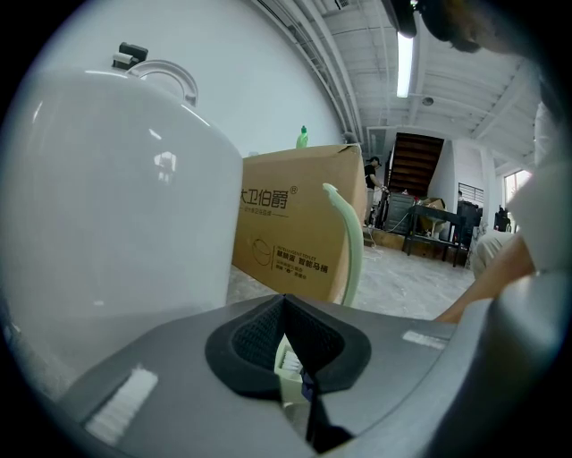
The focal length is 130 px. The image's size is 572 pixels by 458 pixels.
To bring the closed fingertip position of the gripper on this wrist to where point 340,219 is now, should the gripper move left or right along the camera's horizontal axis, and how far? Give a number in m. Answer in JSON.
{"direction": "right", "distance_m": 0.179}

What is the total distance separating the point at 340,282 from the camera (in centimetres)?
51.6

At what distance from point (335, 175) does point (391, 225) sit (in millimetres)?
2831

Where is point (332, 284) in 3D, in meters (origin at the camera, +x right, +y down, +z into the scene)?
(0.173, 0.208, 0.465)

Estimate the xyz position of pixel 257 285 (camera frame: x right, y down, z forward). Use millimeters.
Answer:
(-135, 283, 624)

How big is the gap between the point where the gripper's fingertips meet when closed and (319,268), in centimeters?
40.7

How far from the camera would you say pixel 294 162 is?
516 millimetres

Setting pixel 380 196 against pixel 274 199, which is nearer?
pixel 274 199

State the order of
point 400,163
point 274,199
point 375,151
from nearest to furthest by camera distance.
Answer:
point 274,199, point 400,163, point 375,151

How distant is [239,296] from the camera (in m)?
0.51

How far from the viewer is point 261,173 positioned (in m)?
0.62

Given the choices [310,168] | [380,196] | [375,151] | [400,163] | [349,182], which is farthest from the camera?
[380,196]

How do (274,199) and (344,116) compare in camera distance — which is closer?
(274,199)

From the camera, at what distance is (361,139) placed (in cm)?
283.5

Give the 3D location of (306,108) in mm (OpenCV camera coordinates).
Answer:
(266, -1541, 1393)

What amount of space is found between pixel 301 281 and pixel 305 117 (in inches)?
73.38

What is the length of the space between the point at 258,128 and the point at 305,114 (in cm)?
91.8

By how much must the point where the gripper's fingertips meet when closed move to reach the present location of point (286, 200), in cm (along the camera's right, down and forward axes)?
(-0.4, -16.5, 43.6)

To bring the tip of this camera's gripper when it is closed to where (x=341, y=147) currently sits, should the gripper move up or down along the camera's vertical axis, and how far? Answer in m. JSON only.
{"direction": "up", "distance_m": 0.341}

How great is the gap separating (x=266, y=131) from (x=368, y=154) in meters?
4.07

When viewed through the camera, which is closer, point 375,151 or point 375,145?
point 375,145

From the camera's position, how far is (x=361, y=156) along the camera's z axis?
1.366 ft

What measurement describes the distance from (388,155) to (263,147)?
4.38 m

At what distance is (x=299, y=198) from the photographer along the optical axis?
1.684ft

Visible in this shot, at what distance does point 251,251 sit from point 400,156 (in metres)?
4.33

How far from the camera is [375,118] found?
2203 millimetres

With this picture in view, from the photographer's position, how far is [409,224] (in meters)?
2.17
